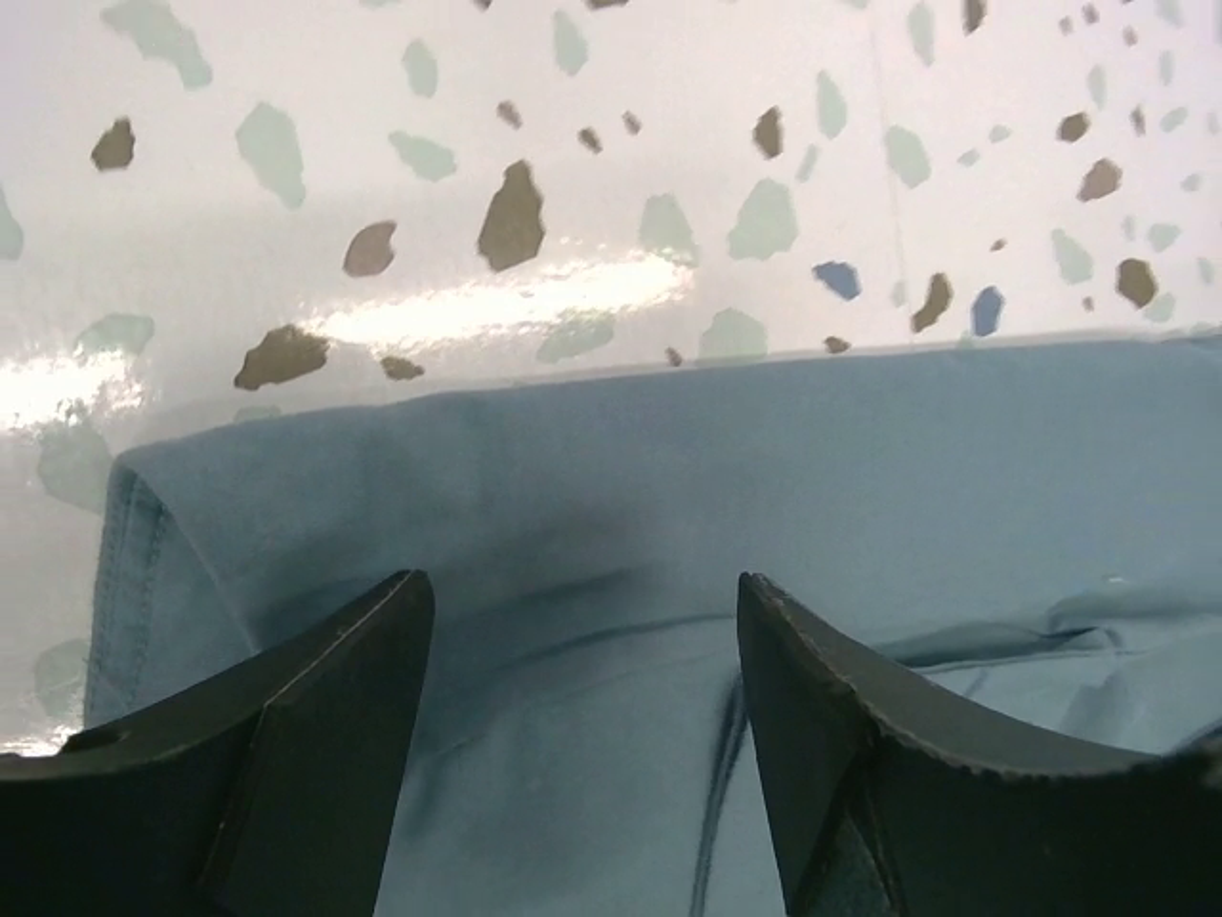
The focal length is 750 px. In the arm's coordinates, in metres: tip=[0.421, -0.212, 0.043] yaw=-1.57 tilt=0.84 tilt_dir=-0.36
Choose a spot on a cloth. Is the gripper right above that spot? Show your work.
Cloth: pixel (999, 516)
Going straight down, the gripper lands at: (547, 564)
Offset right in the picture ~ 0.142 m
Offset up in the picture ~ 0.004 m
Picture right, in the arm's axes = (cos(yaw), sin(yaw)) = (cos(-1.57), sin(-1.57)) = (0.001, -1.000)
Picture up, in the arm's axes = (-sin(yaw), cos(yaw)) = (1.000, 0.001)
Move = offset right * picture right + offset up * picture up = 0.142 * (0.001, -1.000) + 0.004 * (1.000, 0.001) = (0.004, -0.142) m
Target = tip + move = (0.421, -0.212) + (0.004, -0.142) = (0.425, -0.354) m
Distance to move = sqrt(0.004**2 + (-0.142)**2) = 0.142 m
Lined up (within 0.02 m)? 0.142 >= 0.02, so no
